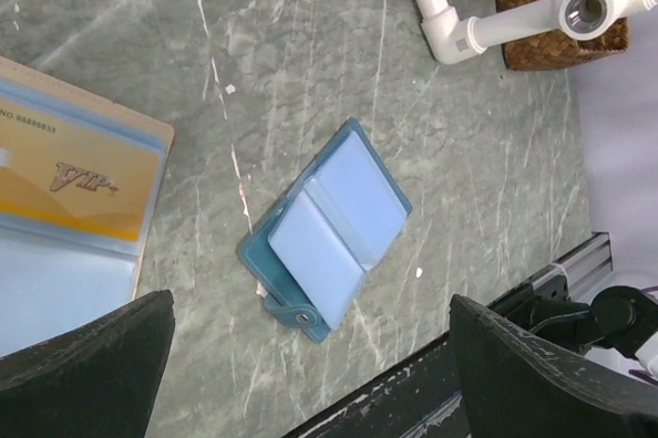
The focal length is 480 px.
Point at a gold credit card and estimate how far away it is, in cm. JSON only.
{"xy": [61, 175], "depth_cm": 25.7}
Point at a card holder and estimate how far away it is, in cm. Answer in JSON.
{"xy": [321, 238], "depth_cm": 36.6}
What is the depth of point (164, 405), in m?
0.300
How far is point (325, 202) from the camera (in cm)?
37.0
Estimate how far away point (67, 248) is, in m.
0.262
